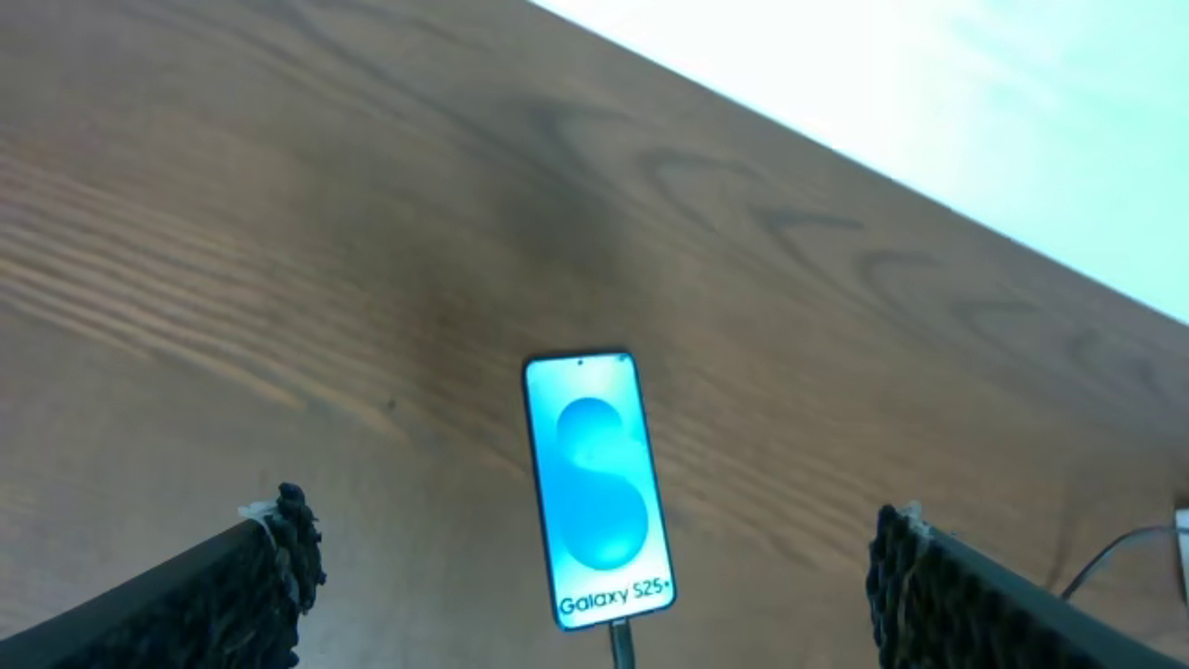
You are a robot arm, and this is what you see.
What is the length of the phone at its widest or tallest, whichever is longer, in millimetres?
156
Teleop here, how wide is the phone so I can set the jaws, in millimetres?
74
Range to the phone, in millimetres?
343
